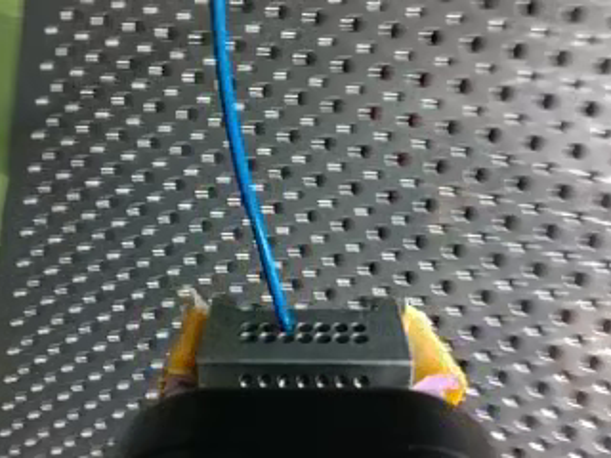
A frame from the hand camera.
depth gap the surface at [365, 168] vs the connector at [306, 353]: 0.197 meters
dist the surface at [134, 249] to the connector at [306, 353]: 0.256 meters
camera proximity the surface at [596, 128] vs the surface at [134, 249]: the surface at [596, 128]
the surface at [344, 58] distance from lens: 0.298 meters
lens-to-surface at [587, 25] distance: 0.271 meters
